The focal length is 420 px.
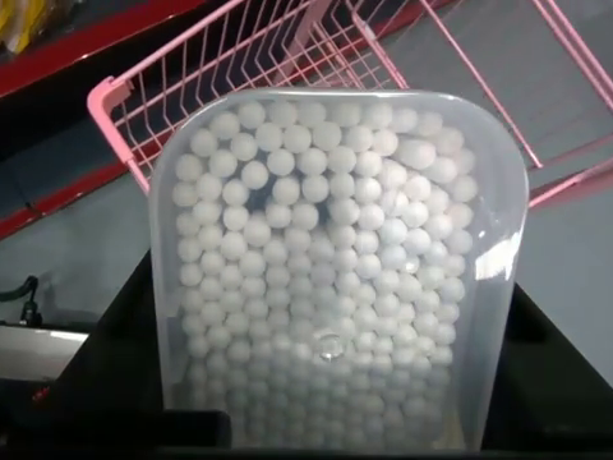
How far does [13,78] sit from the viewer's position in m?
0.623

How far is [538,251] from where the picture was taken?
4.220 feet

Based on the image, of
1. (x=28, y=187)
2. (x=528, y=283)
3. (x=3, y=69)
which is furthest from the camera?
(x=528, y=283)

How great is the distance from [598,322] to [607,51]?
89.9 centimetres

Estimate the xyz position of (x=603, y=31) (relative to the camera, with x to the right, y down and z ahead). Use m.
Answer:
(0.986, -0.664, 1.481)

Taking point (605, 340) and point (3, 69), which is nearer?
point (3, 69)

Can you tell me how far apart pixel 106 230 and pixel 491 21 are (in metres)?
1.371

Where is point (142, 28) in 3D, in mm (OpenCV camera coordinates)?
(-269, -329, 670)

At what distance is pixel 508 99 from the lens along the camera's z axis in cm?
143.4

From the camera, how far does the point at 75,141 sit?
3.276 ft

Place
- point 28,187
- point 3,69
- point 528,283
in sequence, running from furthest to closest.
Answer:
1. point 528,283
2. point 28,187
3. point 3,69

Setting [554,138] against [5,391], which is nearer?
[5,391]

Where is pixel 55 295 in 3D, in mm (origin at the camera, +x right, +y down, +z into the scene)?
(-645, 169, 1035)

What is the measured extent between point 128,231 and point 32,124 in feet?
1.123

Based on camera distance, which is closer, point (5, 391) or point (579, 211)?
point (5, 391)

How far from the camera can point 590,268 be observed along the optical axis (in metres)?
1.313

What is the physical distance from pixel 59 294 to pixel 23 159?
34.8 centimetres

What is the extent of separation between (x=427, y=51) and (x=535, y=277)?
2.522ft

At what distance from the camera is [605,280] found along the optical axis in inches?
51.96

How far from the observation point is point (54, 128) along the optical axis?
3.234 feet

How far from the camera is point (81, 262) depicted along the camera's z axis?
1.053 m

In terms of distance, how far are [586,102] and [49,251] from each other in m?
1.751

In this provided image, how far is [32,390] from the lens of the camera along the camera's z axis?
0.777m
